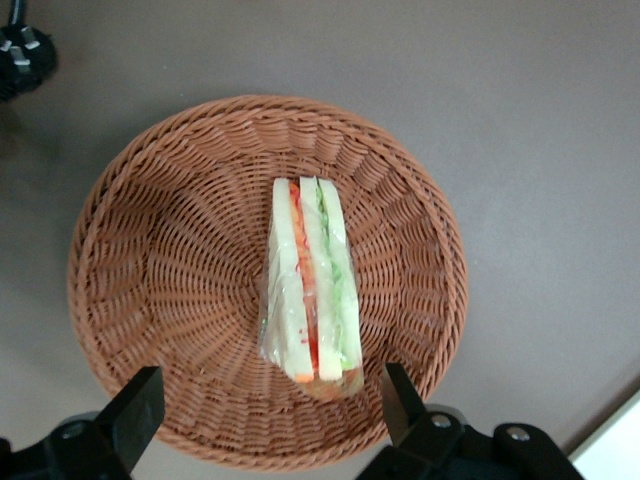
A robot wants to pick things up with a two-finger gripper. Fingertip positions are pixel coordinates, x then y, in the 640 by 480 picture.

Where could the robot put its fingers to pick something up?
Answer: [[252, 312], [382, 319]]

